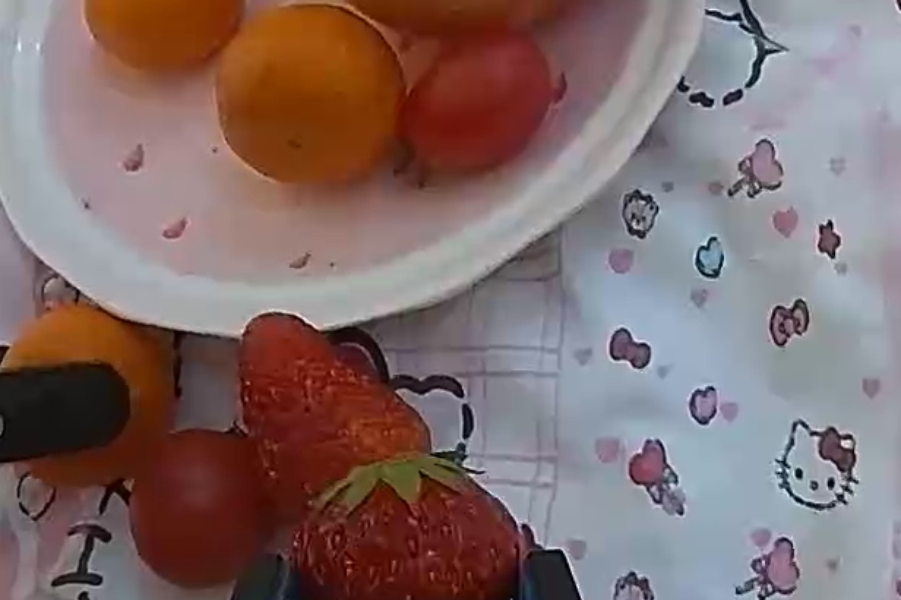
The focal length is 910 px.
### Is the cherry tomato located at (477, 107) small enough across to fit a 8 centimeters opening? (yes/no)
Yes

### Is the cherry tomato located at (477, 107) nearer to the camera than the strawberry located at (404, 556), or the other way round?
The closer one is the strawberry.

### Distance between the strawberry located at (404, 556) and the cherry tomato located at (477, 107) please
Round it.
Looks like 11 centimeters.

